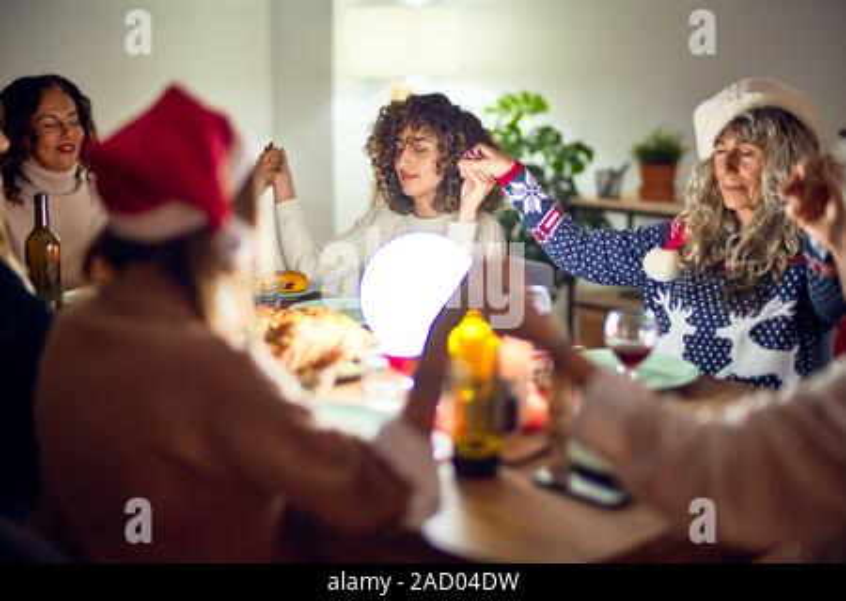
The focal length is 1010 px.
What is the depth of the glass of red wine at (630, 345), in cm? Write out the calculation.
Endpoints: (630, 308), (630, 374)
Real size ≈ 11.3 cm
Size in the image = 374 - 308 = 66 px
Distance = focal length · real size / size in the image = 1010 · 11.3 / 66 = 172.9 cm
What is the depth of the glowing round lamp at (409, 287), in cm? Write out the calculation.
Endpoints: (447, 236), (380, 351)
Real size ≈ 24.0 cm
Size in the image = √((447 - 380)² + (351 - 236)²) = 133 px
Distance = focal length · real size / size in the image = 1010 · 24.0 / 133 = 182.3 cm
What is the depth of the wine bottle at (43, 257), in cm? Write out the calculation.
Endpoints: (43, 191), (49, 304)
Real size ≈ 26.1 cm
Size in the image = √((49 - 43)² + (304 - 191)²) = 113 px
Distance = focal length · real size / size in the image = 1010 · 26.1 / 113 = 233.3 cm
